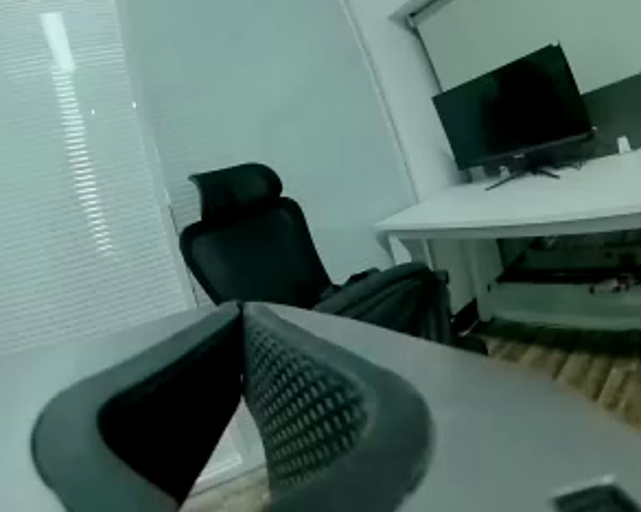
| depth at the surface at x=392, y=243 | 159.7 centimeters |
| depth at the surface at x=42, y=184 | 87.4 centimeters |
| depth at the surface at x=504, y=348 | 171.9 centimeters |
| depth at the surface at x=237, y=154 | 126.5 centimeters |
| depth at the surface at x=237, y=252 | 104.5 centimeters |
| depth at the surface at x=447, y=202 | 158.9 centimeters |
